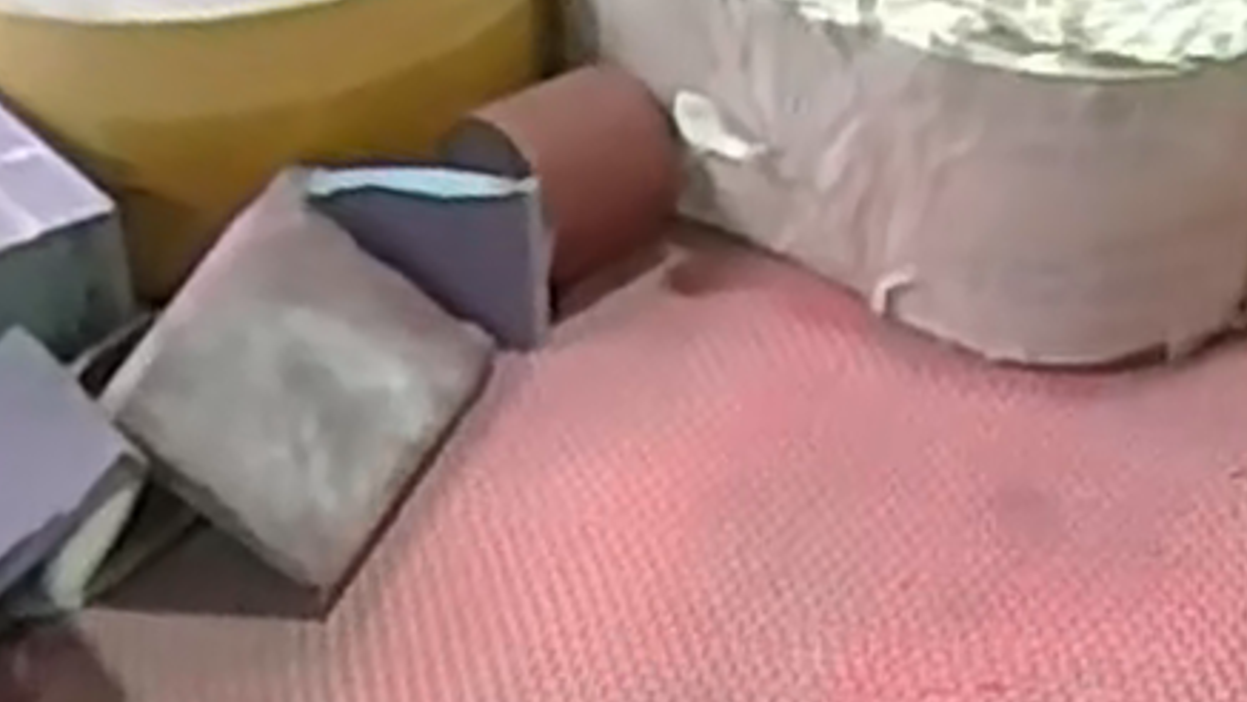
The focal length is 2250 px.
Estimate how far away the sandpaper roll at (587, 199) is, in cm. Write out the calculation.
Endpoints: (509, 95), (632, 252)
Physical size ≈ 7.4 cm
Apparent size = √((632 - 509)² + (252 - 95)²) = 199 px
Depth = focal length · physical size / apparent size = 2250 · 7.4 / 199 = 83.7 cm
